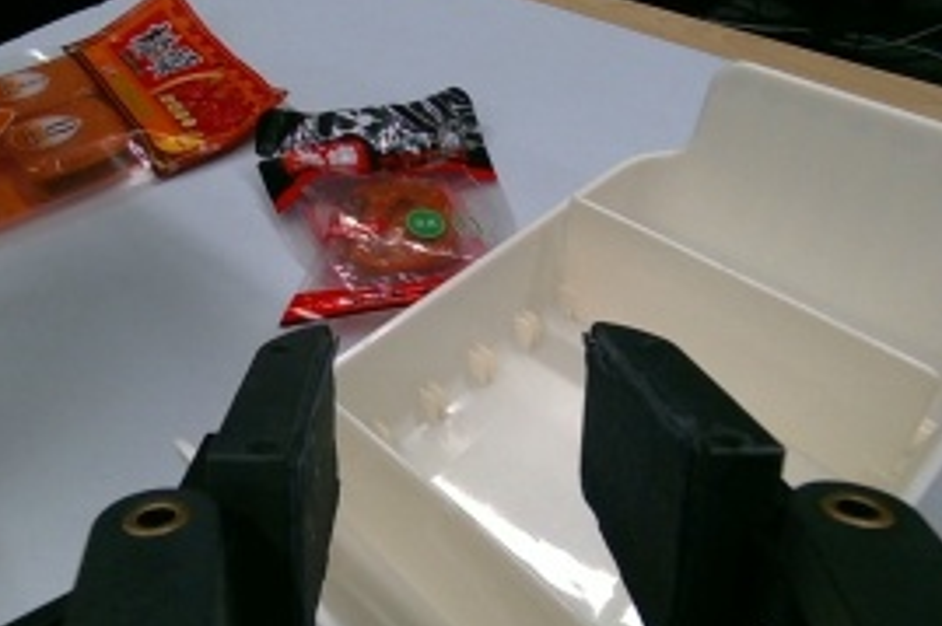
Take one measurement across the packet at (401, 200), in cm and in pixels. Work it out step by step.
Physical size ≈ 10.6 cm
Opposite edges: (284, 217), (499, 186)
Size in the image = √((499 - 284)² + (217 - 186)²) = 217 px
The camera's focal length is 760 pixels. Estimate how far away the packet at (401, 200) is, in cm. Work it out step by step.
Depth = focal length · physical size / size in the image = 760 · 10.6 / 217 = 37.1 cm
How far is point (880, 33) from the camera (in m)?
1.74
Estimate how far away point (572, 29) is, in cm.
48.5
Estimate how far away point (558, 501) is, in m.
0.25
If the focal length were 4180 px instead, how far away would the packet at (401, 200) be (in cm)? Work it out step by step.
Depth = focal length · physical size / size in the image = 4180 · 10.6 / 217 = 204.2 cm
